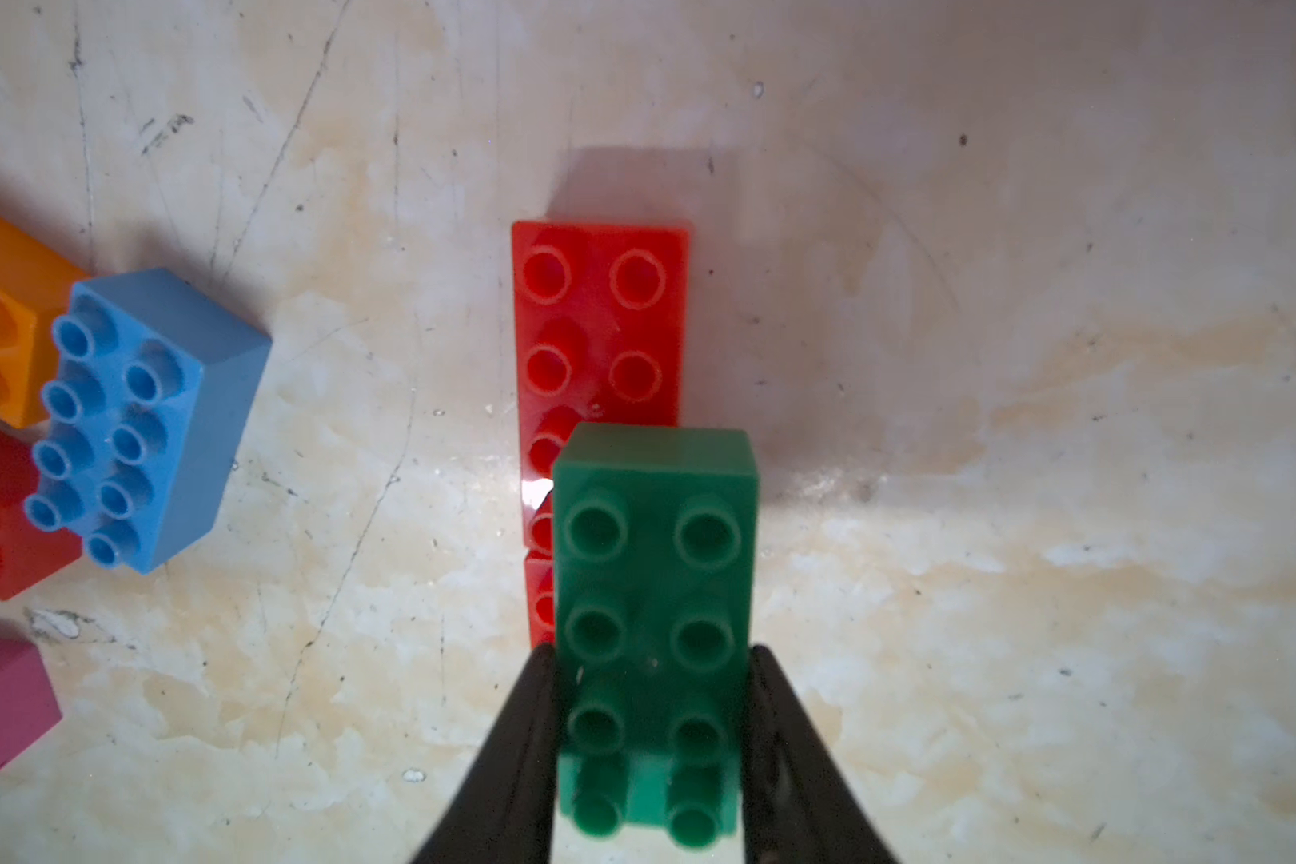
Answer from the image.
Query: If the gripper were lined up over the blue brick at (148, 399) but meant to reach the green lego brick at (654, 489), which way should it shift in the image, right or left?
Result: right
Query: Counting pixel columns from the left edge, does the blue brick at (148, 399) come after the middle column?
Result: no
